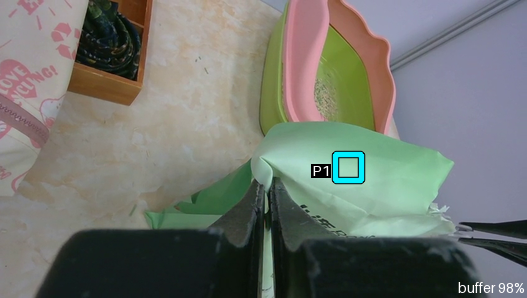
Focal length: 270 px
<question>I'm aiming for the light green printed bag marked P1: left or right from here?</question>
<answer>Right</answer>
